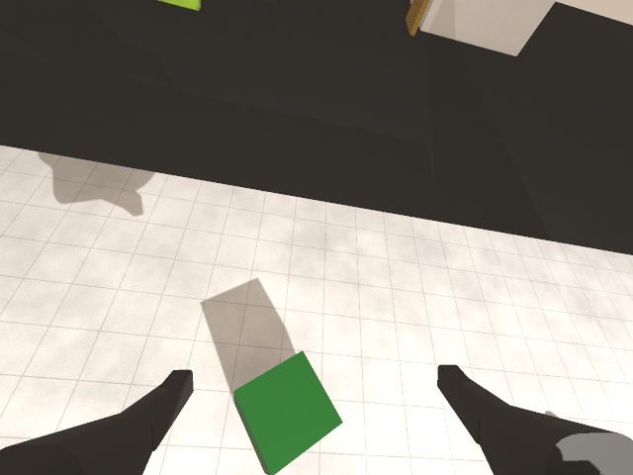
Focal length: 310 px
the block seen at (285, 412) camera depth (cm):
16
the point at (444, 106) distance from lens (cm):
172
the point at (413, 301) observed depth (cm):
26
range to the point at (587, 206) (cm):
147
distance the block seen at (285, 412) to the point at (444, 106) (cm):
189
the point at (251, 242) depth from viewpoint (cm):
26
